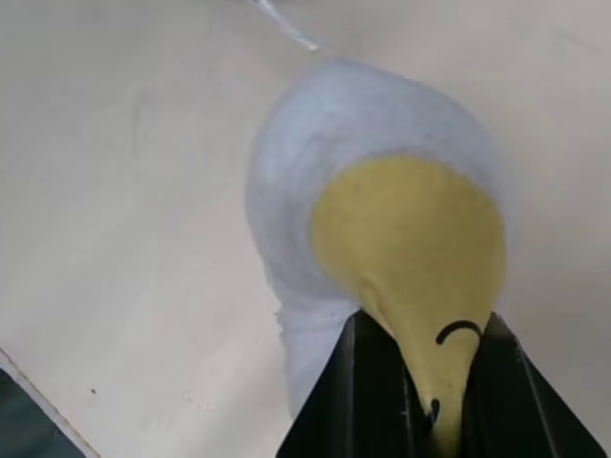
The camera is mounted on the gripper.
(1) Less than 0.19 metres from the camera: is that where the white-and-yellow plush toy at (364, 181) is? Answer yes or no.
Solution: yes
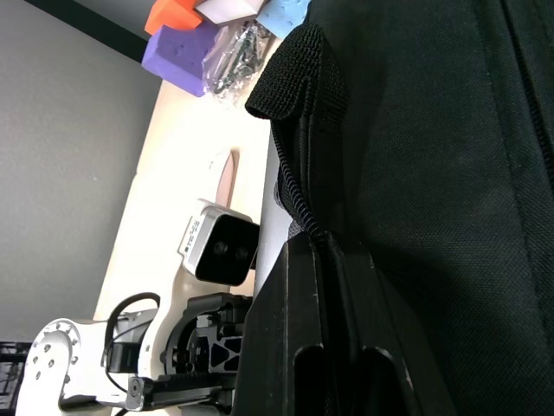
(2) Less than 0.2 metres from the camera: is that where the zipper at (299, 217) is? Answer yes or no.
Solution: yes
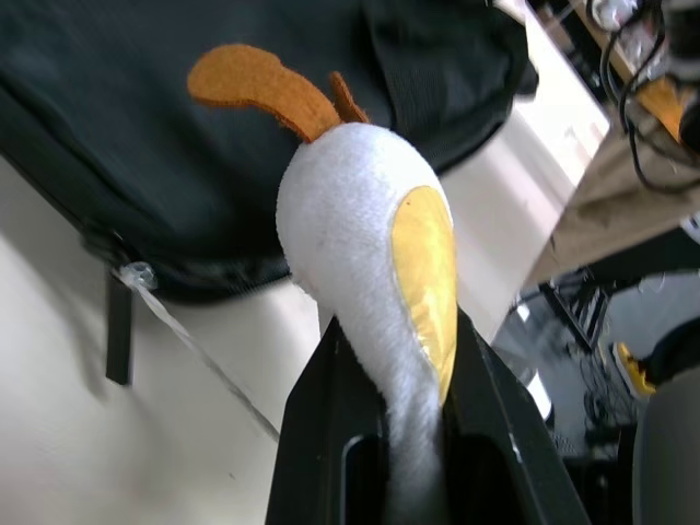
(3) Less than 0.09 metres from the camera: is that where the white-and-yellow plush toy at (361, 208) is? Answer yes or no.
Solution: yes
